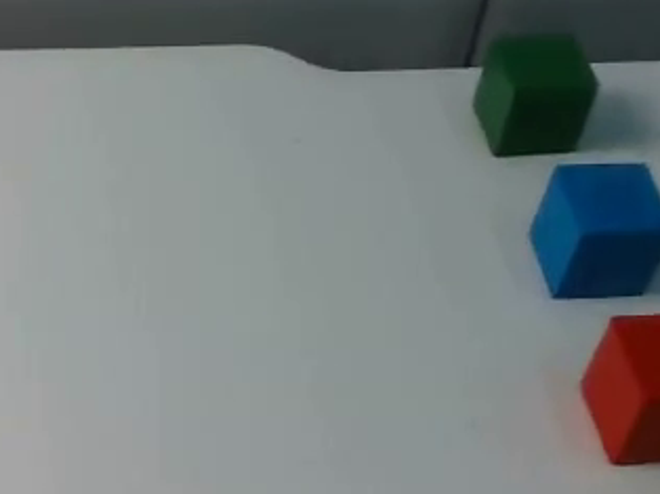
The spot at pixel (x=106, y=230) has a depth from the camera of 67.3 centimetres.
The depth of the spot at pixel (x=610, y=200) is 65.8 centimetres.
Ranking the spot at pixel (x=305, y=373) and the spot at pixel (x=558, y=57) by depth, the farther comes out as the spot at pixel (x=558, y=57).
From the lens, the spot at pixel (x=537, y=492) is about 58.6 centimetres away.
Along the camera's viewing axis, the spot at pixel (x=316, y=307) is 65.0 centimetres out.
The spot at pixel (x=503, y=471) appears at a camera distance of 59.2 centimetres.
